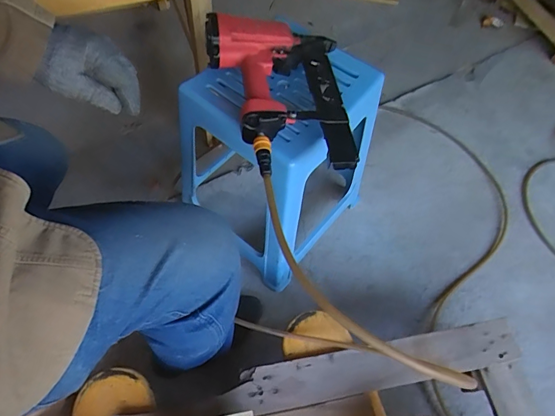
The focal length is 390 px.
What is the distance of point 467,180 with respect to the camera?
49.14 inches

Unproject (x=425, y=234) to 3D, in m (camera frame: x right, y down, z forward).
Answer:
(0.426, 0.077, 1.131)

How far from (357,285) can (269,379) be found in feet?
1.365

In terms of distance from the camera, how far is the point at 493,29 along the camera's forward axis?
6.466 feet

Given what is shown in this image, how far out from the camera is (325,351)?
75.1 centimetres

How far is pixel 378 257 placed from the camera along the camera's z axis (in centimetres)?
108.2

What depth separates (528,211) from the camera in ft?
3.902

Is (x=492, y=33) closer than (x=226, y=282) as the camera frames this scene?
No

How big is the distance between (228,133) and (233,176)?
0.506 meters

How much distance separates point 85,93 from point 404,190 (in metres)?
0.981

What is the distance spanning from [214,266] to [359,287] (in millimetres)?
642

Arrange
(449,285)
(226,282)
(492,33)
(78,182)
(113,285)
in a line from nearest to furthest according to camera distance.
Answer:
(113,285)
(226,282)
(449,285)
(78,182)
(492,33)

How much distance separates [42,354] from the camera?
1.182 ft

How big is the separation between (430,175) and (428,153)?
0.081 meters

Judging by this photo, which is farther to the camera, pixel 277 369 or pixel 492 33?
pixel 492 33

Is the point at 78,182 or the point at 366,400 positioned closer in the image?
the point at 366,400

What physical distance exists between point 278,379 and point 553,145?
1.250 meters

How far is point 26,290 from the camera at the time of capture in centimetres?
36.6

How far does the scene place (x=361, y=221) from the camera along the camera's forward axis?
1148 mm

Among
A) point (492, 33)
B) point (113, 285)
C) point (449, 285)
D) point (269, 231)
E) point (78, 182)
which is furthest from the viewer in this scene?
point (492, 33)

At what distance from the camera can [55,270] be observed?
0.382 meters

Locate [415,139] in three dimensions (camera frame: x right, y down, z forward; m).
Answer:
(0.454, -0.227, 1.294)

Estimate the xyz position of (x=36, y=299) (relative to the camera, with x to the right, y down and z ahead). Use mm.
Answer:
(-230, 88, 367)
